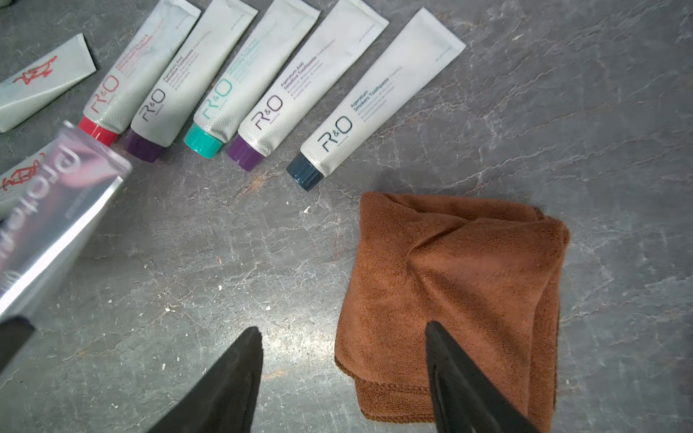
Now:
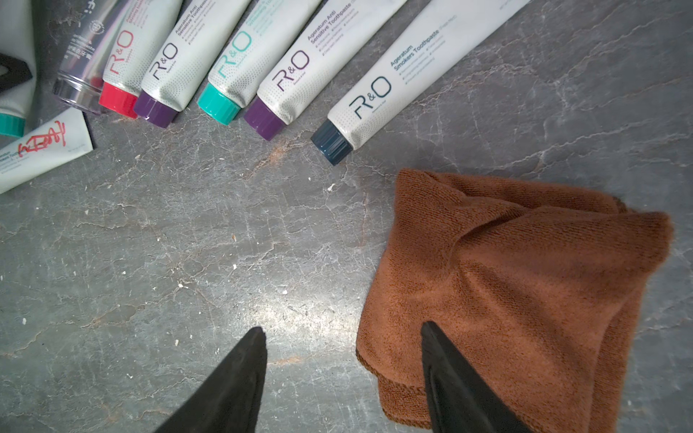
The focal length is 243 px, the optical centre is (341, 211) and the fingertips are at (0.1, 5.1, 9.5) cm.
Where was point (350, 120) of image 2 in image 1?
[319, 153]
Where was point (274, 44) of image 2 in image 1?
[252, 90]
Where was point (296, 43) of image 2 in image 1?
[271, 89]
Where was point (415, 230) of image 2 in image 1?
[376, 244]
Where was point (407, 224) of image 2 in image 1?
[369, 239]
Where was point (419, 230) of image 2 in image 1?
[379, 243]
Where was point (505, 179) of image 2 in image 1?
[450, 196]
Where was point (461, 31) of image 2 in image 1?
[406, 78]
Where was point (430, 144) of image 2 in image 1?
[389, 169]
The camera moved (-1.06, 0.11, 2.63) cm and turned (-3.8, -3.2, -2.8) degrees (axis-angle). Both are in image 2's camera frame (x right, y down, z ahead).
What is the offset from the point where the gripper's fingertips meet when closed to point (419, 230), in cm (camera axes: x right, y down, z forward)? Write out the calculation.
In image 1: (379, 243)
Lens distortion: small
Corrected for the turn = (379, 243) rotated by (3.8, 3.2, 2.8) degrees = (392, 229)
Disparity in x = 392 - 419 = -27 px
Pixels from centre = 392 - 341 = 51 px
Depth = (focal length · move right - pixels from centre · move ahead) / disparity = (243 · (-1.06) - 51 · 2.63) / (-27) = (-257.58 - 134.13) / (-27) = -391.71 / (-27) = 14.5 cm
Right of the camera = (x - centre x) · depth / focal length = (419 - 341) · 14.5 / 243 = 4.7 cm
Down from the camera = (y - centre y) · depth / focal length = (230 - 211) · 14.5 / 243 = 1.1 cm
From the fingertips = (right, down, depth) - fingertips = (4.7, 1.1, 14.5) - (0.1, 5.1, 9.5) = (4.6, -4.0, 5.0) cm
Between the fingers? no
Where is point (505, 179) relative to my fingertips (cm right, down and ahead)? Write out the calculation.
In image 1: (450, 196)
Lens distortion: small
Corrected for the turn = (450, 196) rotated by (3.8, 3.2, 2.8) degrees = (468, 185)
Disparity in x = 468 - 505 = -37 px
Pixels from centre = 468 - 341 = 127 px
Depth = (focal length · move right - pixels from centre · move ahead) / disparity = (243 · (-1.06) - 127 · 2.63) / (-37) = (-257.58 - 334.01) / (-37) = -591.59 / (-37) = 16.0 cm
Right of the camera = (x - centre x) · depth / focal length = (505 - 341) · 16.0 / 243 = 10.8 cm
Down from the camera = (y - centre y) · depth / focal length = (179 - 211) · 16.0 / 243 = -2.1 cm
From the fingertips = (right, down, depth) - fingertips = (10.8, -2.1, 16.0) - (0.1, 5.1, 9.5) = (10.7, -7.2, 6.5) cm
Between the fingers? no
